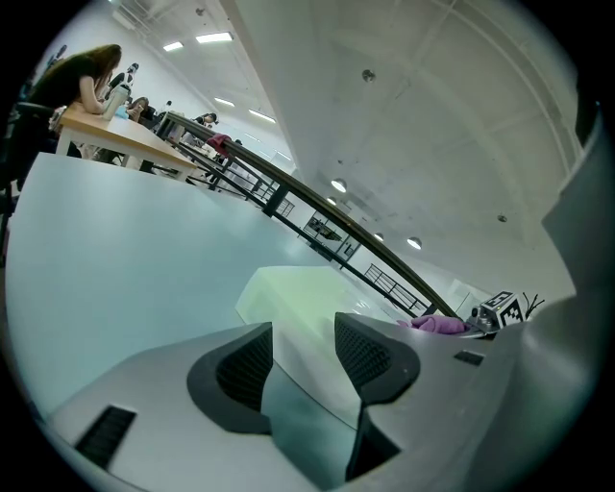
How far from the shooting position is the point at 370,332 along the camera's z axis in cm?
7.6

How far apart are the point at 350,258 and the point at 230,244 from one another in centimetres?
636.7

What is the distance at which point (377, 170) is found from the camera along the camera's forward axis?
3.755 meters

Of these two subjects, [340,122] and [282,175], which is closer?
[282,175]

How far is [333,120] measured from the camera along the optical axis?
295.9cm

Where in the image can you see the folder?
(298, 294)

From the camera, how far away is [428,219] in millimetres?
3883

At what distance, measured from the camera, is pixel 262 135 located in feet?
15.728

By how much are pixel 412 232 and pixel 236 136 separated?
8.123 meters

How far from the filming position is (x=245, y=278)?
200mm

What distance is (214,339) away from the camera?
2.66 inches

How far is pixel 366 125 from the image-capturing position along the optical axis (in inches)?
103.04

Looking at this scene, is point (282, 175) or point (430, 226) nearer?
point (282, 175)

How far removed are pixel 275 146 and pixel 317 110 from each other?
2974 mm

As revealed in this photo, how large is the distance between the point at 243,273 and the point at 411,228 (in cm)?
636.6

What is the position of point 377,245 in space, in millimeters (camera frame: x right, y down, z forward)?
(419, -5, 817)

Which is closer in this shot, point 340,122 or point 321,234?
point 340,122

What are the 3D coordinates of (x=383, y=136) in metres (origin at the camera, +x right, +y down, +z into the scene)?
(1.760, -2.507, 2.630)
